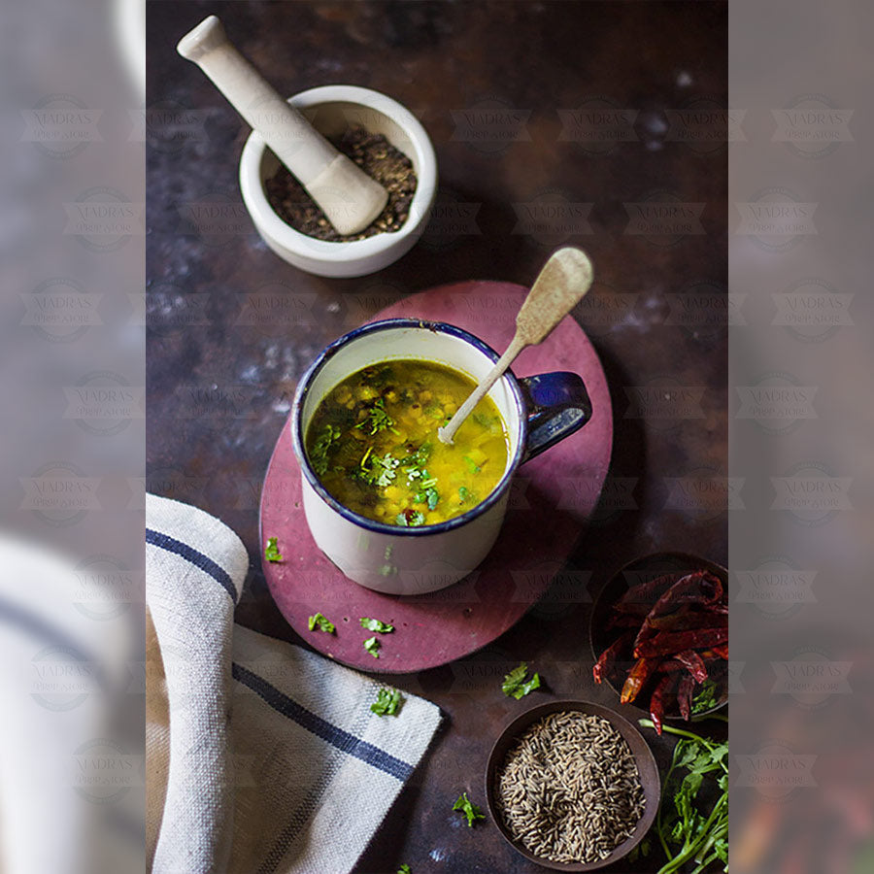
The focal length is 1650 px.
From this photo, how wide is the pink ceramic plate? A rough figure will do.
0.14 m
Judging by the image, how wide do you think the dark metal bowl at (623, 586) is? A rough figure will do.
0.06 m
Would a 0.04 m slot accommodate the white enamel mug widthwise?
No
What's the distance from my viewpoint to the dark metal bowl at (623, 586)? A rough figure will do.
0.66 m
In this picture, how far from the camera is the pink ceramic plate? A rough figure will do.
0.66 m
